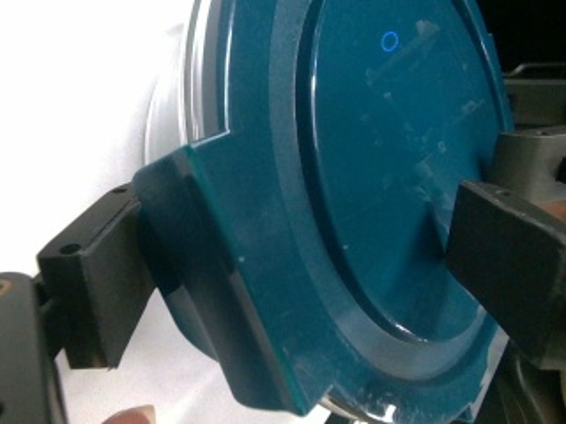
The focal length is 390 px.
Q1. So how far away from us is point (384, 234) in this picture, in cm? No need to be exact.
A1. ~8 cm

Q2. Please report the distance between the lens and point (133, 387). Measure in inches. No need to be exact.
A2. ~5 in

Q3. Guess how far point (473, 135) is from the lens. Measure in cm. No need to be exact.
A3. ~12 cm

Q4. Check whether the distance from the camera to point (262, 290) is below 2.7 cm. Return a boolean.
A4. False

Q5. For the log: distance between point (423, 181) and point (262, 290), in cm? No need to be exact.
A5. ~6 cm

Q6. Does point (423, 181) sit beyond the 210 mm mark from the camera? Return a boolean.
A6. False

